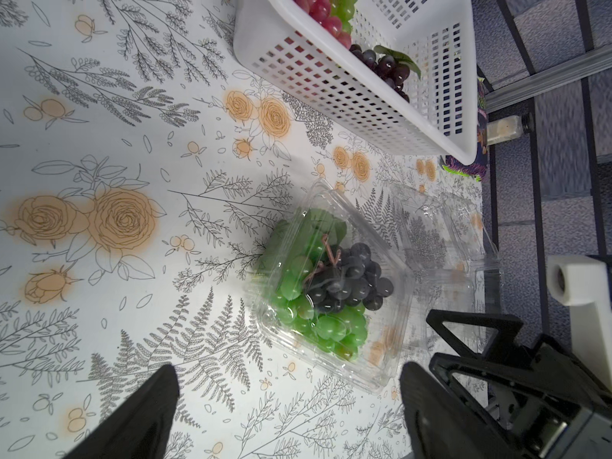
Input: What's the camera's distance to the spot at pixel (222, 146) (m)? Use a full sentence.
Output: The spot at pixel (222, 146) appears at a camera distance of 0.231 m.
Input: Estimate depth: the spot at pixel (327, 404). In m, please. Use a full sentence.
Output: Looking through the camera, the spot at pixel (327, 404) is about 0.296 m away.
Input: Is it the spot at pixel (111, 65) or the spot at pixel (239, 153) that's farther from the camera? Use a full sentence.
Output: Comparing the spot at pixel (239, 153) and the spot at pixel (111, 65), the more distant object is the spot at pixel (239, 153).
Input: How much further from the lens than the spot at pixel (572, 282) is the spot at pixel (387, 58) (m)? Use a full sentence.
Output: Along the optical axis, the spot at pixel (387, 58) is offset behind the spot at pixel (572, 282) by 0.109 m.
